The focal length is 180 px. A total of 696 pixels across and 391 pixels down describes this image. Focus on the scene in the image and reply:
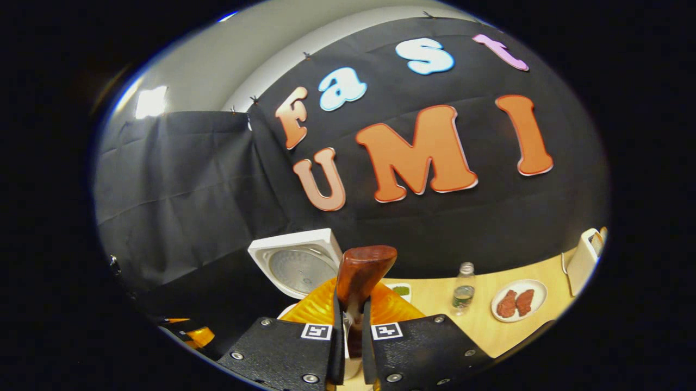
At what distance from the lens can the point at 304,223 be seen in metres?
0.945

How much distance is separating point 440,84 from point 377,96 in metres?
0.235

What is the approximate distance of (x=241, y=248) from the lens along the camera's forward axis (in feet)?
2.575

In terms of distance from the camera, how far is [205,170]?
73.2cm

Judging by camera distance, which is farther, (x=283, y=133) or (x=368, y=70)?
(x=283, y=133)

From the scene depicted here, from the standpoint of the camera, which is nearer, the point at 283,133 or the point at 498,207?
the point at 498,207

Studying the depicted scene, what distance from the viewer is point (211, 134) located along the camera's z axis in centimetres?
78.6

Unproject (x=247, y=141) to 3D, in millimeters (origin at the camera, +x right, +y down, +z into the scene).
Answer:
(-707, -452, 990)

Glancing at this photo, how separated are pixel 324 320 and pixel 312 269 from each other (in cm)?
31.9

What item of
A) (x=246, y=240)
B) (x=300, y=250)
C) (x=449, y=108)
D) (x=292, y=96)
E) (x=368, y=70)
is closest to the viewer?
(x=300, y=250)

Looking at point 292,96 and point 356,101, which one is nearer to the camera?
point 356,101

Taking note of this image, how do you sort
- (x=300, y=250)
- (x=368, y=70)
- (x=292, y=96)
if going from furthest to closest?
(x=292, y=96) → (x=368, y=70) → (x=300, y=250)

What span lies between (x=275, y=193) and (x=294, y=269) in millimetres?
768

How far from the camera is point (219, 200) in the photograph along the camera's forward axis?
76.9cm

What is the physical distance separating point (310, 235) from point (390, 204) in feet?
1.220

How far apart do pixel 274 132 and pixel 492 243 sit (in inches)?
48.11

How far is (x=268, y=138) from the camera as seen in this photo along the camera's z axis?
3.083 feet

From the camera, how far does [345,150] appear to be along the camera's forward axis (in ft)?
2.159

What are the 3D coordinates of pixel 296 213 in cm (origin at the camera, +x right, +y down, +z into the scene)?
(-30.3, 9.2, 96.3)

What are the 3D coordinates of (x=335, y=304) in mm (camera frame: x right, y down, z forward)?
(-9, 76, 91)

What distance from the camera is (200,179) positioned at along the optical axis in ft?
2.304

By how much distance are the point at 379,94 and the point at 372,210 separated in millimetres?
501

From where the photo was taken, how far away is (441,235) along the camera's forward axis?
0.544m
